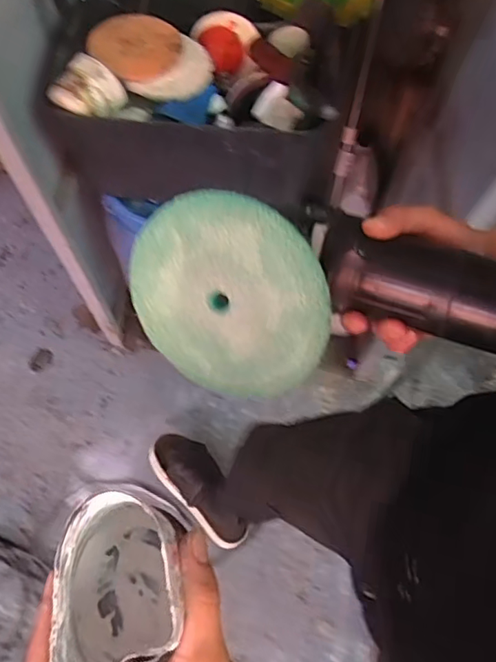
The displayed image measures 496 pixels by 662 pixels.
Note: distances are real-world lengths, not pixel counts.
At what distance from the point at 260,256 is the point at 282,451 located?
43.2 cm

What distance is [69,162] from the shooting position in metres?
0.860

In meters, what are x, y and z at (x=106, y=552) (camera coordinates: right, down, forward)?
(-0.093, 0.139, 0.378)

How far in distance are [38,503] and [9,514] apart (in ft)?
0.204

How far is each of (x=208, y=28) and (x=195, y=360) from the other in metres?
0.691

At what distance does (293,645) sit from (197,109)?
104.0 cm

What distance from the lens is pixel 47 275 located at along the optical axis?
1435 millimetres

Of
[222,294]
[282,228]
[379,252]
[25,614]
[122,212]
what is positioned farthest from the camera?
[25,614]

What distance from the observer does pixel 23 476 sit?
4.174ft

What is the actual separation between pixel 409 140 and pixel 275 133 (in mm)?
662

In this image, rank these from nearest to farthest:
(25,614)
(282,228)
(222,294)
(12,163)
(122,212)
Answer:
(282,228) < (222,294) < (12,163) < (122,212) < (25,614)

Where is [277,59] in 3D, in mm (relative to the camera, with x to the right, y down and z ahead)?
(47, -420, 774)

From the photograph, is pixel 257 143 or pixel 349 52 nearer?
pixel 257 143

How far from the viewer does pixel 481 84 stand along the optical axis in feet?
2.425

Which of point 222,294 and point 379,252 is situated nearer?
point 222,294

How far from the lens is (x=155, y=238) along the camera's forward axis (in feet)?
1.162

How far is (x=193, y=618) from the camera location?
0.306 metres

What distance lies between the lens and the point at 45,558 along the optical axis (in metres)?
1.222

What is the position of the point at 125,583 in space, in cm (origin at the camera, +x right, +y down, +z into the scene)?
(-7.9, 15.4, 37.2)

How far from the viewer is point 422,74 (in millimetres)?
1050

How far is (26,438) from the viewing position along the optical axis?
1299 millimetres

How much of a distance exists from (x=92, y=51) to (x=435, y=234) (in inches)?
24.56

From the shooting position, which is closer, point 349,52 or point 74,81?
point 74,81
